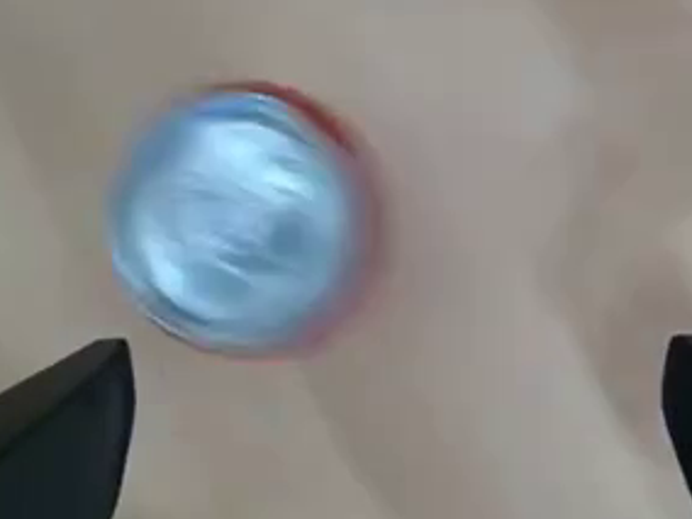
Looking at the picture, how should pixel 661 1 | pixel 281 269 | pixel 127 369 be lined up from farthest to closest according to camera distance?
pixel 661 1
pixel 281 269
pixel 127 369

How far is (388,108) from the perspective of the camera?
0.29m

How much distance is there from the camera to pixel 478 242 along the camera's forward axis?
0.29m

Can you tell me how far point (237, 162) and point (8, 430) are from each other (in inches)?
3.82

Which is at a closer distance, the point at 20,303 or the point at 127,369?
the point at 127,369

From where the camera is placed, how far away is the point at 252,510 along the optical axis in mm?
297

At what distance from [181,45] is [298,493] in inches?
6.73

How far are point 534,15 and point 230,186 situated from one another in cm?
16.4

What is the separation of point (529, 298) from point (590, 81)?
0.08m

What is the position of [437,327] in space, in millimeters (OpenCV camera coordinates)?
(33, 25, 290)

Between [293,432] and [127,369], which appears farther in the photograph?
[293,432]

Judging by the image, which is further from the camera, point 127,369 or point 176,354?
point 176,354

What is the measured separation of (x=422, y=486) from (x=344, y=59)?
158 millimetres

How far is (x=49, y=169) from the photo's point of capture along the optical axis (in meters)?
0.29

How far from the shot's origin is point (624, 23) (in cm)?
28.1

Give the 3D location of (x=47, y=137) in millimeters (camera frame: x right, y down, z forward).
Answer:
(-111, -45, 292)

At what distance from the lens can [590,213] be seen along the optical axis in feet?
0.94

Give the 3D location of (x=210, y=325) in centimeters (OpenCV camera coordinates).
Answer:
(-2.9, 1.4, 16.9)

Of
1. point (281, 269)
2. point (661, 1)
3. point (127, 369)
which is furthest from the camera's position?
point (661, 1)

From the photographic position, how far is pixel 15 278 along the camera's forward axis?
29.5cm

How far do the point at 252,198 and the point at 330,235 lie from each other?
0.059 feet

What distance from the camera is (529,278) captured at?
11.33 inches

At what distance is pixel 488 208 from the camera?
0.29m
